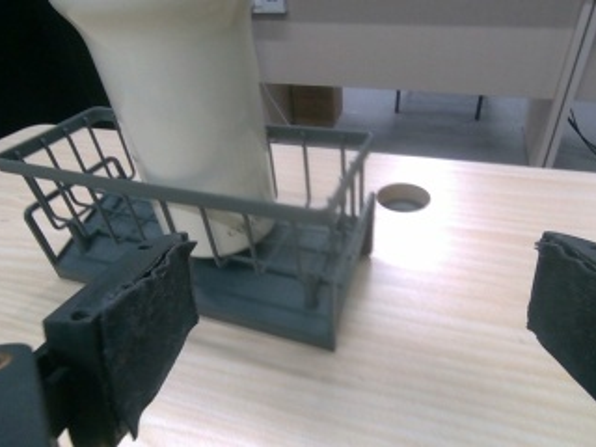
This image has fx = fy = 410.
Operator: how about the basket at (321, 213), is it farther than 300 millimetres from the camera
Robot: No.
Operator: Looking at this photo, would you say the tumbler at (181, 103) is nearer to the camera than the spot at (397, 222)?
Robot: Yes.
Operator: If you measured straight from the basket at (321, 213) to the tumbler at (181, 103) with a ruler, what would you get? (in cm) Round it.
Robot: 9 centimetres.
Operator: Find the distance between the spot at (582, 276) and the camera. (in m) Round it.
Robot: 0.08 metres.
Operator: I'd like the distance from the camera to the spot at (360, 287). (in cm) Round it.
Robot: 29 centimetres.
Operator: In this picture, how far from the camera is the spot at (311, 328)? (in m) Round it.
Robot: 0.25 metres.
